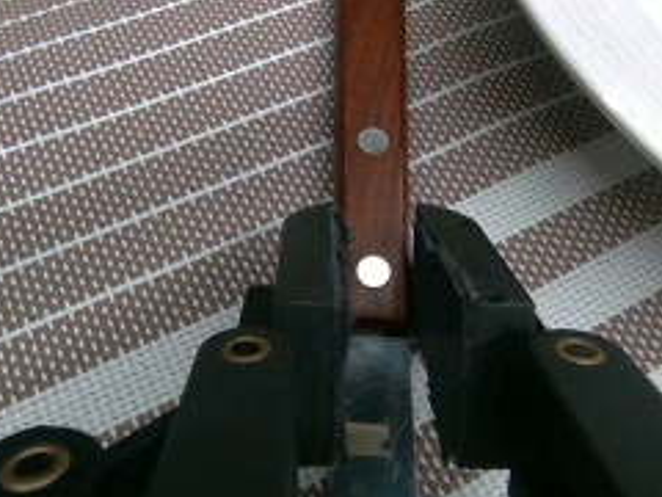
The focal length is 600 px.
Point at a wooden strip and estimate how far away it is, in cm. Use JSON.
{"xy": [373, 128], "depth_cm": 10.6}
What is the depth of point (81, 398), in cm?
10.3
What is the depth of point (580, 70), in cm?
9.4
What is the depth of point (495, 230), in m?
0.121
